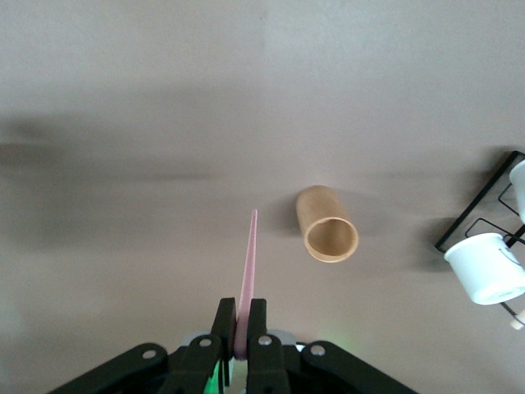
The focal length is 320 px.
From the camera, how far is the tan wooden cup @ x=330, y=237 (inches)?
21.0 inches

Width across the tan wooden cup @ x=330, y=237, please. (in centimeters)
7.6 centimeters

